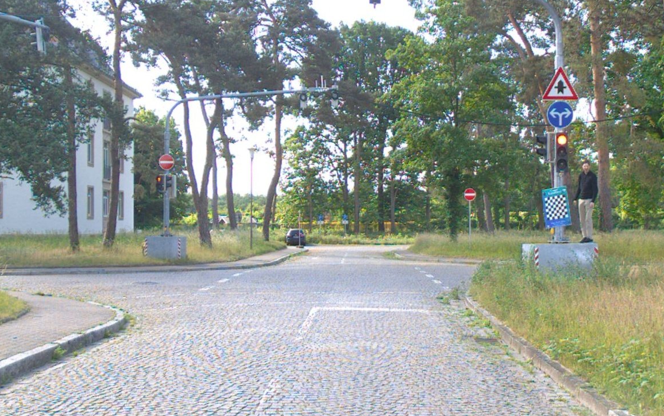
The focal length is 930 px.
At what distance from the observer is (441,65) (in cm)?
5337

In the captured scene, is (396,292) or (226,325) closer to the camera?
(226,325)

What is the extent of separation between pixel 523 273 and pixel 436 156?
110 ft

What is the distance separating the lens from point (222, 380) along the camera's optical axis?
30.6 ft

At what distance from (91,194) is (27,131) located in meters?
33.1

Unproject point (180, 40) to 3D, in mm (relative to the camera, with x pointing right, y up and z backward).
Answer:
(-6216, 6543, -38585)

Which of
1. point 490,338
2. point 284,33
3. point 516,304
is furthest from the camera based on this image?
point 284,33

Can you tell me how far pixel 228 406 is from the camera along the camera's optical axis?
7.99 metres

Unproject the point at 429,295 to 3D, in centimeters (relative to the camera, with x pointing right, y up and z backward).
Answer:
(224, -189, -2101)

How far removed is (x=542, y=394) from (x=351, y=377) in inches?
76.9

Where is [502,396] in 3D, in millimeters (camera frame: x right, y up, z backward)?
(1622, -1710, -8732)

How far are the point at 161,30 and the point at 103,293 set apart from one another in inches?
807

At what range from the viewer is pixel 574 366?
1019cm

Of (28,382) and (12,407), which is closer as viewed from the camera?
(12,407)

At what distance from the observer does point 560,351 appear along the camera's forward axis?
10.9 metres

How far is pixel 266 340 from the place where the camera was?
40.8 ft

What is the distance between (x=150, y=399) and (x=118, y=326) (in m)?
6.87

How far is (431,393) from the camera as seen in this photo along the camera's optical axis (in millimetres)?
8667

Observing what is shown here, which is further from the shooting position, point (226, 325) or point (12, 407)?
point (226, 325)

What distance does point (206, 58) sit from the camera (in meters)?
41.7

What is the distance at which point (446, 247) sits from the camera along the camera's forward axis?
4939cm

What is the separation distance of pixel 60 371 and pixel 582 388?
5873 millimetres

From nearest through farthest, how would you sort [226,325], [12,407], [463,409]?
1. [463,409]
2. [12,407]
3. [226,325]
